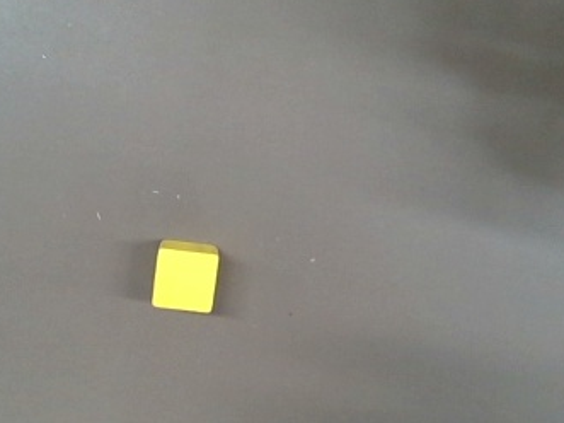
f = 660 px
[request] Estimate the real-world distance between point <389, 328> and the block at pixel <186, 277>. Measure in m. Leave out the unit.
[reply] 0.197
[request] Between point <471, 130> and point <74, 374>, what's the distance (m)? Leave out the unit.
[reply] 0.413
[request] Let me know whether the block at pixel <186, 277> is farther from the camera than 1.2 m.
[reply] no
